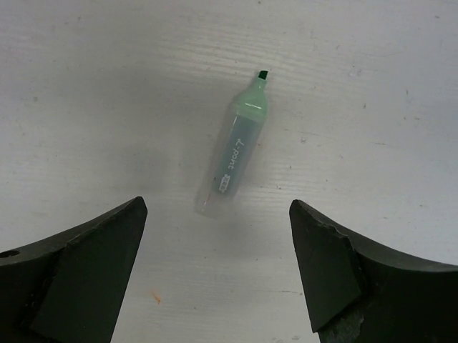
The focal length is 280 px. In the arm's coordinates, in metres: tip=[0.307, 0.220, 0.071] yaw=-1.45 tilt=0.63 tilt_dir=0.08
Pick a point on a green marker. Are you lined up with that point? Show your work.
Green marker: pixel (248, 107)
Spot straight below the gripper: (218, 181)
Offset right in the picture ≈ 0.020 m
Offset up in the picture ≈ 0.050 m
Picture right, in the arm's axes = (cos(yaw), sin(yaw)) = (cos(-1.45), sin(-1.45)) = (0.121, -0.993)
Picture up, in the arm's axes = (-sin(yaw), cos(yaw)) = (0.993, 0.121)
Move = offset right × picture right + offset up × picture up = 0.020 × (0.121, -0.993) + 0.050 × (0.993, 0.121) = (0.052, -0.014) m
New position = tip + move = (0.307, 0.220) + (0.052, -0.014) = (0.359, 0.206) m
Length of the move = √(0.052² + (-0.014)²) = 0.054 m
Lined up (within 0.02 m)? 0.054 ≥ 0.02, so no
